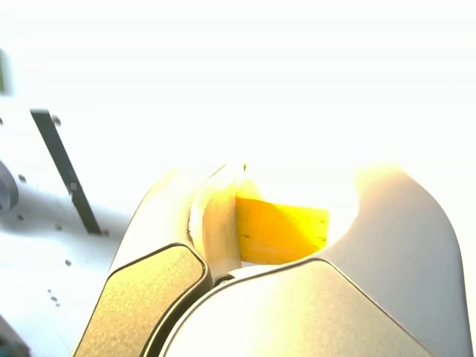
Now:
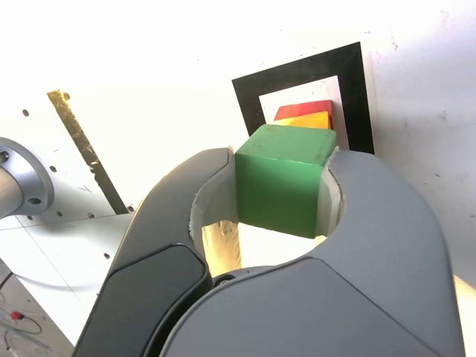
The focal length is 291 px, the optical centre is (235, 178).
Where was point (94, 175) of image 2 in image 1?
[71, 197]
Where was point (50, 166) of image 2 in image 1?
[19, 175]
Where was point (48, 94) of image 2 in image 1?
[31, 110]
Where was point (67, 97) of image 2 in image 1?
[56, 122]
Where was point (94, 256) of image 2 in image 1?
[53, 260]
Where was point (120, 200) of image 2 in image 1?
[95, 222]
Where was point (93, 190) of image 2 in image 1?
[65, 206]
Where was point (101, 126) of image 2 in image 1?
[90, 157]
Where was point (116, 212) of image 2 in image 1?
[88, 230]
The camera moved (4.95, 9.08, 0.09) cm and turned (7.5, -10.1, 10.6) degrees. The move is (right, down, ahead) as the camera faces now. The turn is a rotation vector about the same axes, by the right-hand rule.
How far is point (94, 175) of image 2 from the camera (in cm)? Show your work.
In image 1: (71, 197)
Lens distortion: small
Without the rotation = (71, 197) rotated by (-7.5, 10.1, -10.6) degrees = (139, 257)
Parallax in y = 257 - 175 = 82 px
Pixels from centre = 257 - 178 = 79 px
Depth = (focal length * move down - pixels from centre * move ahead) / parallax = (291 * 9.08 - 79 * 0.09) / 82 = (2642.28 - 7.11) / 82 = 2635.17 / 82 = 32.1 cm
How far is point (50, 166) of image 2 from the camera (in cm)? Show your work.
In image 1: (19, 175)
Lens distortion: small
Without the rotation = (19, 175) rotated by (-7.5, 10.1, -10.6) degrees = (93, 243)
Parallax in y = 243 - 166 = 77 px
Pixels from centre = 243 - 178 = 65 px
Depth = (focal length * move down - pixels from centre * move ahead) / parallax = (291 * 9.08 - 65 * 0.09) / 77 = (2642.28 - 5.85) / 77 = 2636.43 / 77 = 34.2 cm
